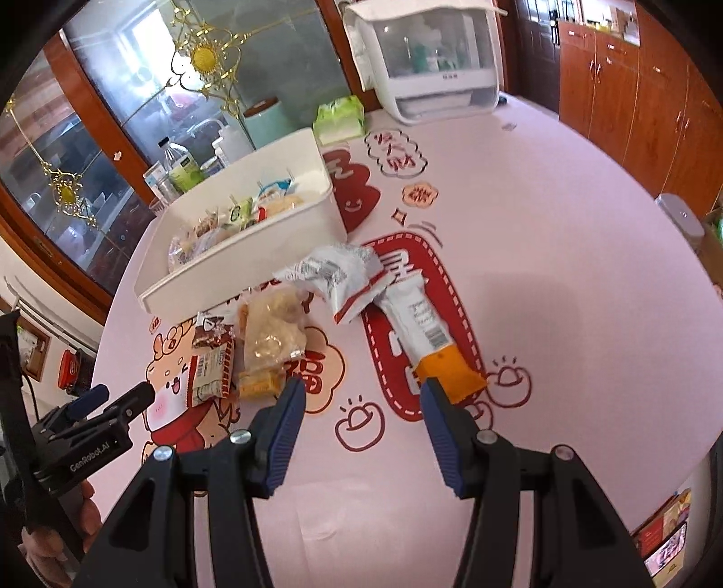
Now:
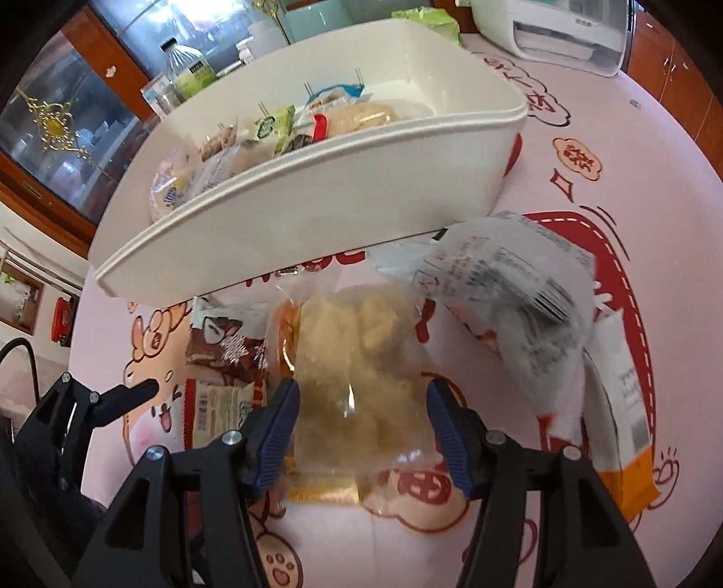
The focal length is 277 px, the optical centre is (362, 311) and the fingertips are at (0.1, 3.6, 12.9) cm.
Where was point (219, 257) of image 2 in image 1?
[212, 285]
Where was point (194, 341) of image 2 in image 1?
[197, 333]
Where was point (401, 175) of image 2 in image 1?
[284, 236]
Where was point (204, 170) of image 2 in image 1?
[200, 242]
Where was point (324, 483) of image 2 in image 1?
[255, 379]
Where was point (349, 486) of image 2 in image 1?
[267, 377]
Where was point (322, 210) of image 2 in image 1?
[256, 256]
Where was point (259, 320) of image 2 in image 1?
[232, 315]
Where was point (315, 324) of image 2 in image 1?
[254, 309]
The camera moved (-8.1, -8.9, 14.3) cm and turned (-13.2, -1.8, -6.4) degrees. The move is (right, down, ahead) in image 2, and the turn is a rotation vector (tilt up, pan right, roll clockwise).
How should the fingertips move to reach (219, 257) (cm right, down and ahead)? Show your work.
In image 1: (212, 285)
Lens distortion: too large to triangulate
Depth ≈ 15.2 cm
Right of the camera ≈ -8.8 cm
Down from the camera ≈ -3.3 cm
From the fingertips = (right, down, depth) − fingertips = (-8.8, -3.3, 15.2) − (0.1, 3.6, 12.9) = (-8.9, -6.9, 2.3) cm
Would the fingertips close on that exact spot? no
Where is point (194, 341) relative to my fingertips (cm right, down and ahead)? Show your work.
In image 1: (197, 333)
Lens distortion: large, but it has little effect on this depth
Corrected for the turn = (197, 333) rotated by (13.2, 1.8, 6.4) degrees = (208, 251)
Parallax in y = 251 − 341 = -90 px
Pixels from centre = 251 − 311 = -60 px
Depth = (focal length × move down − pixels from centre × move ahead) / parallax = (277 × (-8.9) − (-60) × 14.3) / (-90) = (-2465.3 − (-858)) / (-90) = -1607.3 / (-90) = 17.9 cm
Right of the camera ≈ -12.6 cm
Down from the camera ≈ 2.3 cm
From the fingertips = (right, down, depth) − fingertips = (-12.6, 2.3, 17.9) − (0.1, 3.6, 12.9) = (-12.7, -1.3, 5.0) cm
Would the fingertips close on that exact spot? no
